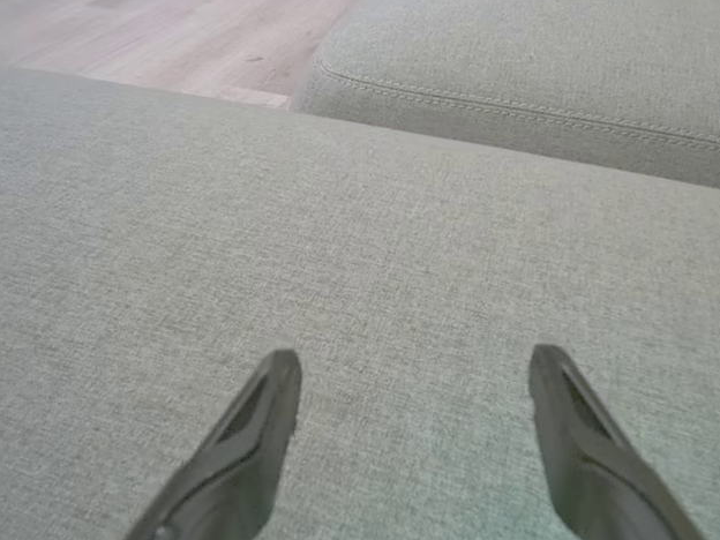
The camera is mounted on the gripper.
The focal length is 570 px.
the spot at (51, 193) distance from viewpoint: 9.2 inches
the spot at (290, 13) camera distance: 62.4 inches
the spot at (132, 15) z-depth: 61.4 inches
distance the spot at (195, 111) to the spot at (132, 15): 57.7 inches
